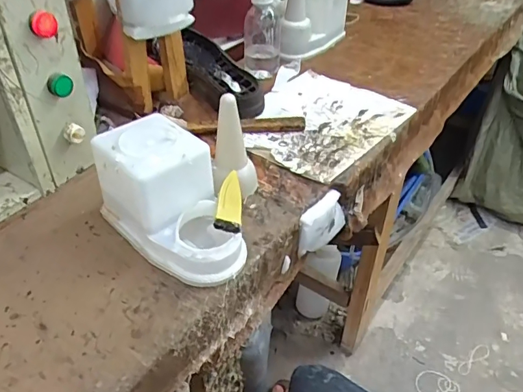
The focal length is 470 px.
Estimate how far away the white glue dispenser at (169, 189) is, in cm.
54.6
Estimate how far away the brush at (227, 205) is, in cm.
55.7
